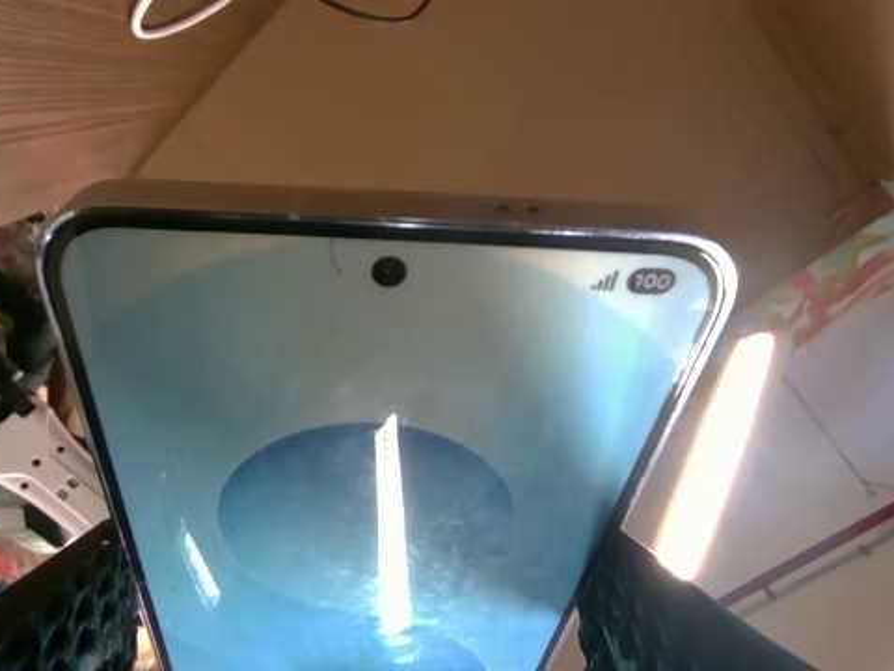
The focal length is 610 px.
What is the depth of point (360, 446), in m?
0.08
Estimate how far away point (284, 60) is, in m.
0.82
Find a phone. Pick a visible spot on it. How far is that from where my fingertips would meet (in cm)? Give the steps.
Where the fingertips would meet: pixel (354, 551), depth ~ 9.5 cm
Phone: pixel (382, 373), depth ~ 7.1 cm
Ahead = object depth - fingertip depth = 7.1 - 9.5 = -2.4 cm
Right of the fingertips ~ 0.4 cm
Down from the fingertips ~ -2.9 cm
Straight-line distance = sqrt(ahead**2 + right**2 + down**2) = sqrt((-2.4)**2 + 0.4**2 + (-2.9)**2) = 3.8 cm
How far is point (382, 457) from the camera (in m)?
0.08
